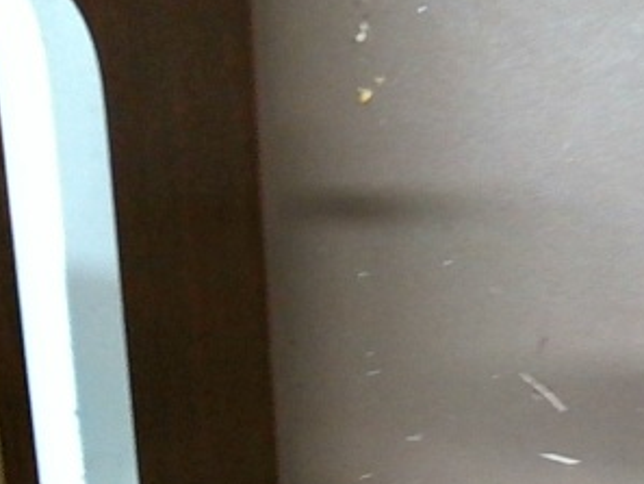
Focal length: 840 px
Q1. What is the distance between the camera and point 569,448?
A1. about 0.235m

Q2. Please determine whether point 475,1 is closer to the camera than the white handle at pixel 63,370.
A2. no

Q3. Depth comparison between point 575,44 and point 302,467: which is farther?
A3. point 302,467

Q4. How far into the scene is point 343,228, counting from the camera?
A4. about 0.258m

